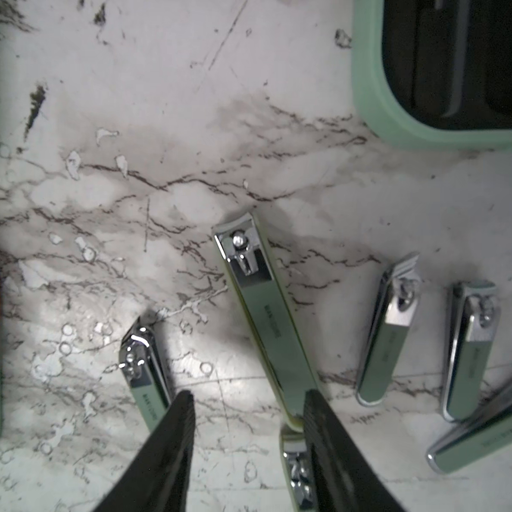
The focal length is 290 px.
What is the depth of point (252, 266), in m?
0.103
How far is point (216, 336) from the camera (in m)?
0.120
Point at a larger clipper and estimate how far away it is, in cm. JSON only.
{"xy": [474, 302], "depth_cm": 10.4}
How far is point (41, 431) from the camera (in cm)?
12.9
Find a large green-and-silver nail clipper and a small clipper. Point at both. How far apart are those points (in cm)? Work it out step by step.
Large green-and-silver nail clipper: pixel (239, 238), depth ≈ 10.5 cm
Small clipper: pixel (400, 286), depth ≈ 10.5 cm
Gap in the image plane ≈ 6.0 cm
Depth gap = 10.5 - 10.5 = 0.0 cm
Distance = √(gap in the image plane² + depth gap²) = √(6.0² + 0.0²) = 6.0 cm
